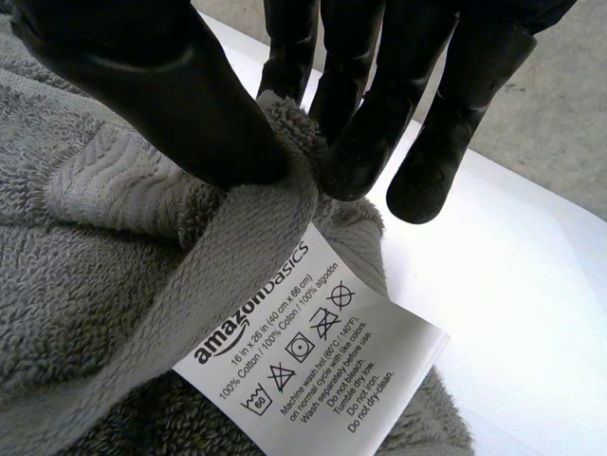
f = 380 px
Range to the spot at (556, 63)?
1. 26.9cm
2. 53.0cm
2
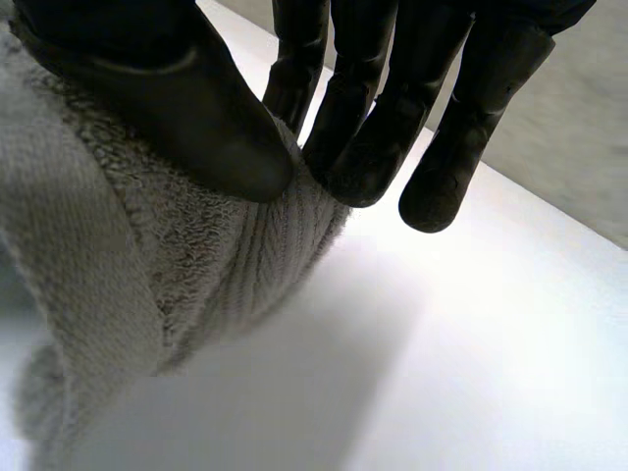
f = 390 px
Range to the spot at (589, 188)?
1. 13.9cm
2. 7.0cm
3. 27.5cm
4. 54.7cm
4
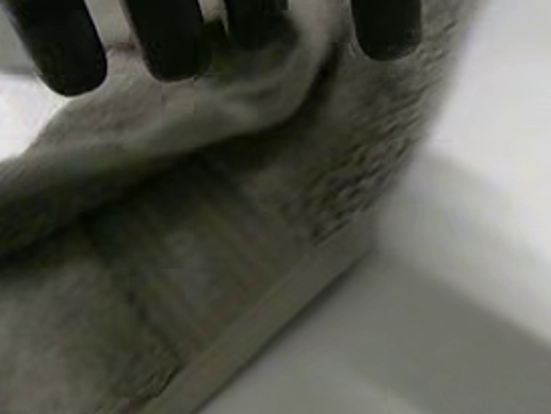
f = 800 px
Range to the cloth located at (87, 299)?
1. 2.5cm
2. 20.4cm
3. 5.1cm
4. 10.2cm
2
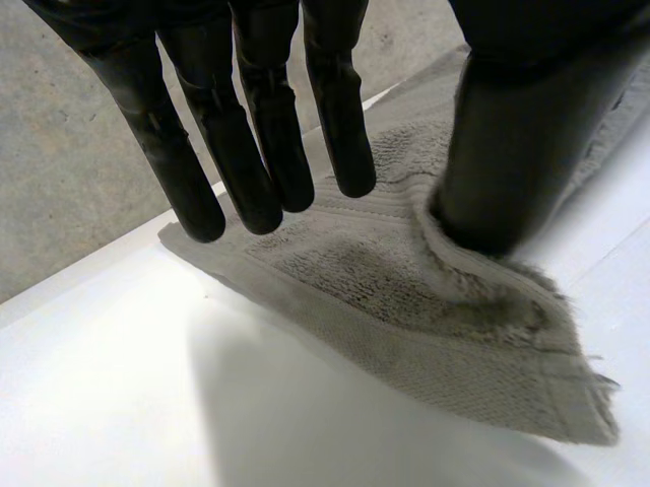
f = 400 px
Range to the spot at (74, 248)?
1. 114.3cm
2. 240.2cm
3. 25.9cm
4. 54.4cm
4
